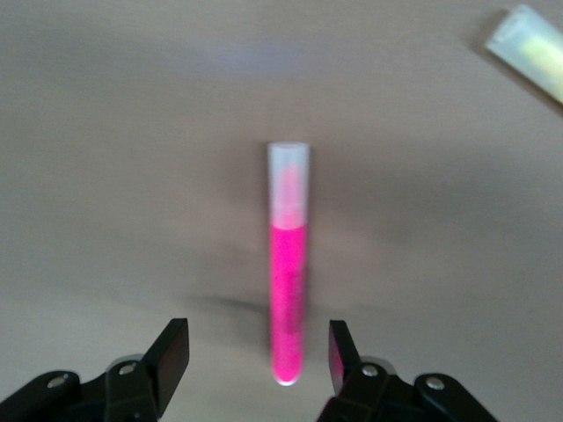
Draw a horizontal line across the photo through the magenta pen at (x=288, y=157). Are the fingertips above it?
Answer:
no
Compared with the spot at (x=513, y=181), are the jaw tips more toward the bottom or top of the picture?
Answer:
bottom
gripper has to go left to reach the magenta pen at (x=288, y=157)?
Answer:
no
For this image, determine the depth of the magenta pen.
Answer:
about 141 mm
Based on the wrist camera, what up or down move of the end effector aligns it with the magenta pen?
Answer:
84 mm up
